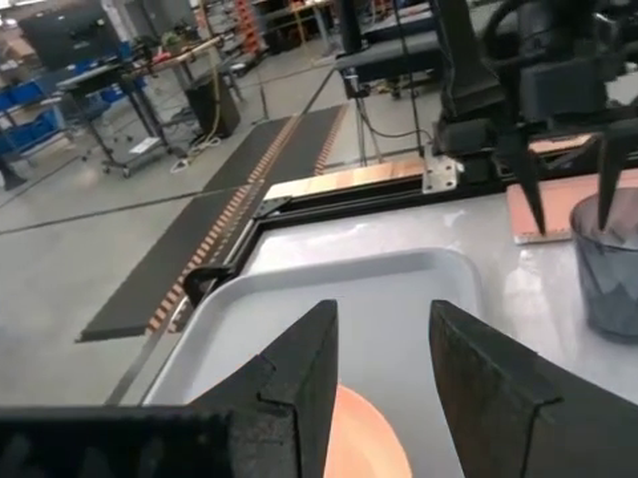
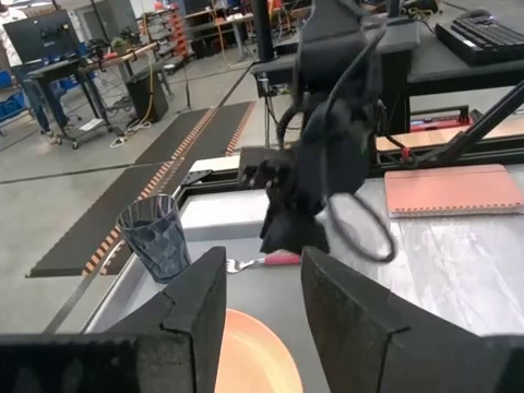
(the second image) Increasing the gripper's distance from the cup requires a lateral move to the right.
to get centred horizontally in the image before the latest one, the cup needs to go left.
